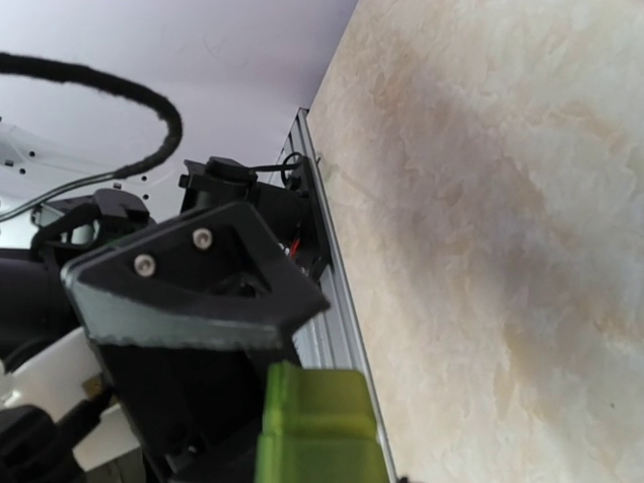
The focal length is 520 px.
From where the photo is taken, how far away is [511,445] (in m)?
0.234

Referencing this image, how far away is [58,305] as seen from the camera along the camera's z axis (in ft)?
0.702

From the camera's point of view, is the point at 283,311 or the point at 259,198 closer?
the point at 283,311

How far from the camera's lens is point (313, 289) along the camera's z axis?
0.407 feet

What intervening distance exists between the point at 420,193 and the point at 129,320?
28.1 cm

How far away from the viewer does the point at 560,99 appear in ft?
0.840

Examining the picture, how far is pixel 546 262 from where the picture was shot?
24.4 centimetres

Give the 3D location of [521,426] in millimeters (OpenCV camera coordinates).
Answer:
(96, 89, 232)

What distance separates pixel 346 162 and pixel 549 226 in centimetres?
29.8

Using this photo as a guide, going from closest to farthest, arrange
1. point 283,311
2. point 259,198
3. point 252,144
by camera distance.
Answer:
point 283,311 < point 259,198 < point 252,144

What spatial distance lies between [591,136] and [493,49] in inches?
4.76

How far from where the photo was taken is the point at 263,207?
0.542 m

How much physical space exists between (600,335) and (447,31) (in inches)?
10.79

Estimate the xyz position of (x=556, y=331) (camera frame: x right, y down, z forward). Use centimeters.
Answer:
(10.9, 4.2, 22.8)

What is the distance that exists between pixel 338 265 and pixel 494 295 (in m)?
0.223

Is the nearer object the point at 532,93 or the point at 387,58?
the point at 532,93

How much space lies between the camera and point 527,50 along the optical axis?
0.945ft

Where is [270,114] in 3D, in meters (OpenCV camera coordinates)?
(-0.075, -0.186, 0.740)

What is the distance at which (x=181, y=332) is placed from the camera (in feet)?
0.392

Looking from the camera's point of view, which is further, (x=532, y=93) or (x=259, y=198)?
(x=259, y=198)

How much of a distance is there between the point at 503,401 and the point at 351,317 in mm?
196

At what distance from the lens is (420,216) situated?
14.42 inches

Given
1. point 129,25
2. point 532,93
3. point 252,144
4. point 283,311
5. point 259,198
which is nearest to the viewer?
point 283,311
